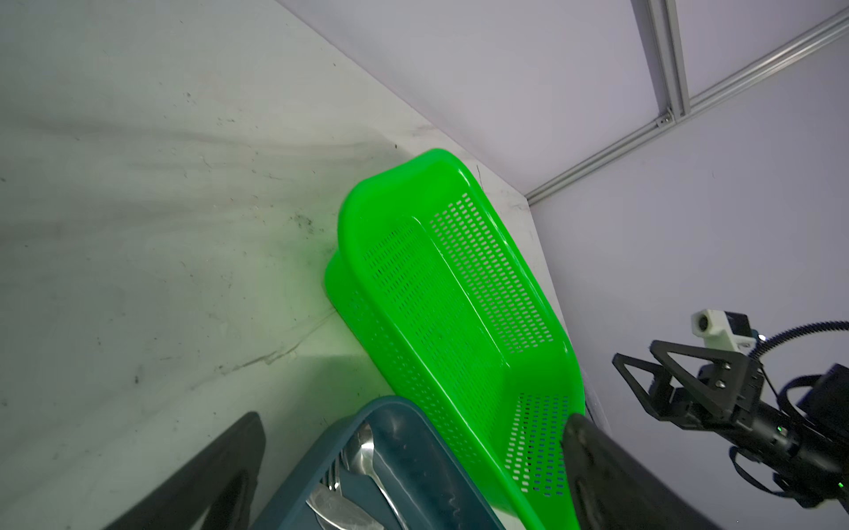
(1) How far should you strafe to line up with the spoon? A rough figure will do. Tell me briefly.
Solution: 0.05m to the left to line up with the spoon.
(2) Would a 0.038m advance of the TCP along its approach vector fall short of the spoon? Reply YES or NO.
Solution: YES
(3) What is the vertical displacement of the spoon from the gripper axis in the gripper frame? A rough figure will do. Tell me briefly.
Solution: Nudge it 0.15m down.
